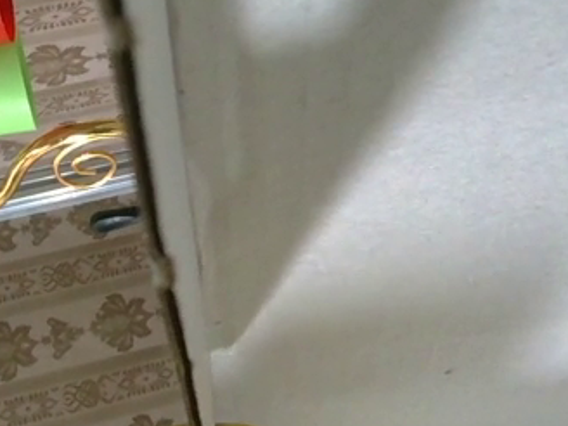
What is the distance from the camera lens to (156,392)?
0.76 m

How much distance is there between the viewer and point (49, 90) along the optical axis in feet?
2.14

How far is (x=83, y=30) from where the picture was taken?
0.58m

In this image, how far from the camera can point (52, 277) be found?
78.1cm

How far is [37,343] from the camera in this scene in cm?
75.2

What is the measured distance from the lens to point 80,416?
0.73 meters

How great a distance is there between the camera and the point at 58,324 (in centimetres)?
76.3

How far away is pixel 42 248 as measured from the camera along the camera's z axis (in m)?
0.79
